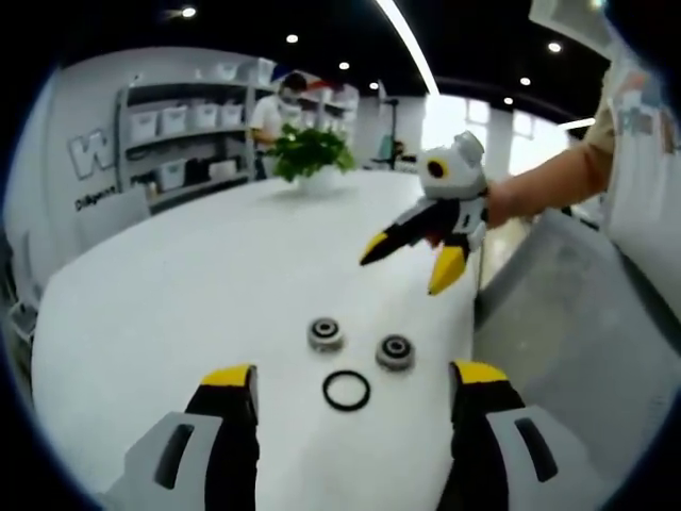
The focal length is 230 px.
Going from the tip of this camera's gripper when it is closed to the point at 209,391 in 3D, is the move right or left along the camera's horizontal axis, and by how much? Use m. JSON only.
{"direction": "left", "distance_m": 0.063}

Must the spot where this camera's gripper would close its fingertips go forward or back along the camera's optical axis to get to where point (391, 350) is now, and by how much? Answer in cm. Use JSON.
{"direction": "forward", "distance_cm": 10.2}

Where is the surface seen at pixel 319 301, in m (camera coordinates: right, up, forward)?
(-0.041, -0.056, 0.314)

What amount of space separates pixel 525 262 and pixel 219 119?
2.473 m

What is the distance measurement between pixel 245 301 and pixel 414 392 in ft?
0.835

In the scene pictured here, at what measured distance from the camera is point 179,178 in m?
1.651

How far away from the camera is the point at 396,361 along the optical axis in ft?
0.682

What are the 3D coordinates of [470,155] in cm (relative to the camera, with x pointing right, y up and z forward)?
(13.6, 11.9, 20.7)

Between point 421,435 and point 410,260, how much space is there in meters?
0.326

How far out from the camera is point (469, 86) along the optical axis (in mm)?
3269

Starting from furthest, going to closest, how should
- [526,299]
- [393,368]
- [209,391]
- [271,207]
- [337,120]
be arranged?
[337,120] → [271,207] → [526,299] → [393,368] → [209,391]

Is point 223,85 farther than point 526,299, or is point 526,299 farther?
point 223,85

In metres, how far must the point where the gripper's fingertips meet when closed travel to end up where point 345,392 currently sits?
0.104

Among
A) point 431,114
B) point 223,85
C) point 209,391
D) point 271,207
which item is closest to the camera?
point 209,391

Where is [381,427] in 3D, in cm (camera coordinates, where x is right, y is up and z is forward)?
(2.9, -14.7, 16.1)

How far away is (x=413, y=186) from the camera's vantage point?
1183mm

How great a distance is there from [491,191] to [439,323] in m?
0.195

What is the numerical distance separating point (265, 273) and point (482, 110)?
5423mm

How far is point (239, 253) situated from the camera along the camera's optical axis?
436 millimetres

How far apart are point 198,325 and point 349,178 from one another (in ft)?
4.043

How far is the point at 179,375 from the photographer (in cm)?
17.9

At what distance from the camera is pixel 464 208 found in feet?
0.740

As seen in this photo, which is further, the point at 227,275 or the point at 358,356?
the point at 227,275

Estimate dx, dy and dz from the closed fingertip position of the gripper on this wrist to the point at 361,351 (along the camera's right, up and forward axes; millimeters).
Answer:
(10, -42, 125)

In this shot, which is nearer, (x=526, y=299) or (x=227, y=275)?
(x=526, y=299)

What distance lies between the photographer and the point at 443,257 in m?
0.191

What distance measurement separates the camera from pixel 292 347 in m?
0.241
